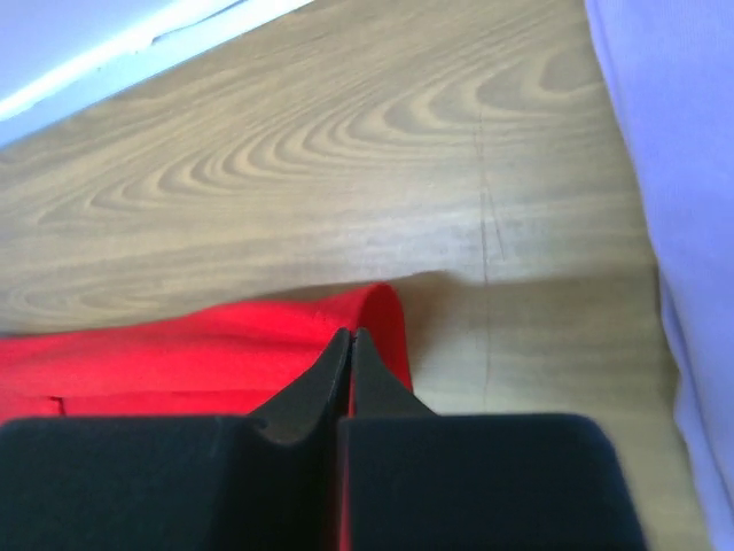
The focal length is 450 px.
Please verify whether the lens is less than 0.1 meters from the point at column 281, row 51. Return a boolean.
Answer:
False
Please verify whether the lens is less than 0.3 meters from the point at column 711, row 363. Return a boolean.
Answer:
True
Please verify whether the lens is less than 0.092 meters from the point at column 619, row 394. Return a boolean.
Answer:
False
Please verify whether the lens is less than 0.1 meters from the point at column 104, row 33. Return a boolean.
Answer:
False
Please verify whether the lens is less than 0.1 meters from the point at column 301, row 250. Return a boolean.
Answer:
False
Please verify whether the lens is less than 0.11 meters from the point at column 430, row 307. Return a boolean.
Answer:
False
